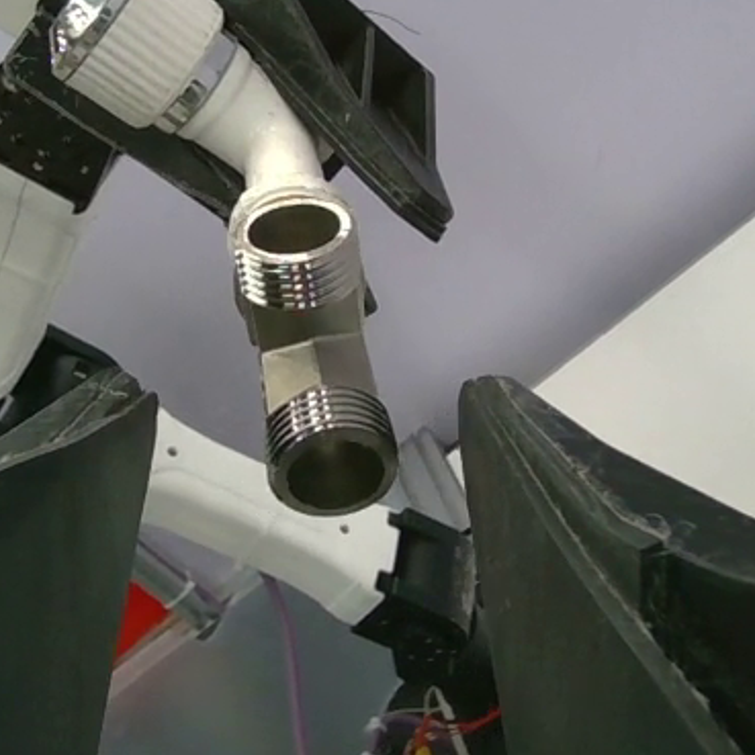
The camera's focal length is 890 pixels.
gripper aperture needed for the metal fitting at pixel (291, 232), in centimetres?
1.8 centimetres.
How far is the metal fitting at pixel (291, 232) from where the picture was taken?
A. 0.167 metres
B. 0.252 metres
A.
